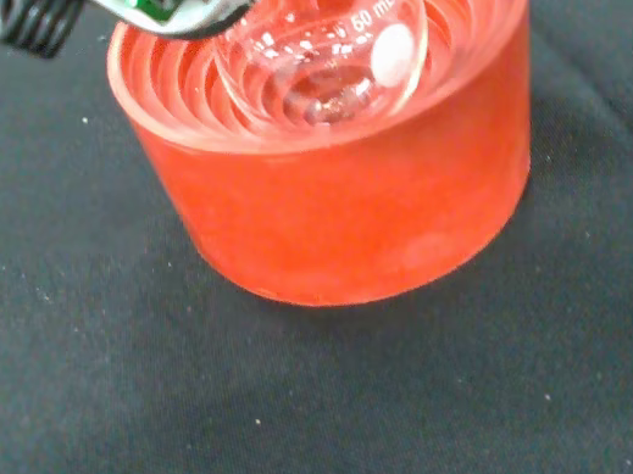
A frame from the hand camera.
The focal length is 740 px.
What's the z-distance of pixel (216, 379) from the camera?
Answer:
168 mm
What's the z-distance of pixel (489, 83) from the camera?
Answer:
146 mm
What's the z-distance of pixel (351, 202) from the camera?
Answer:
148 mm
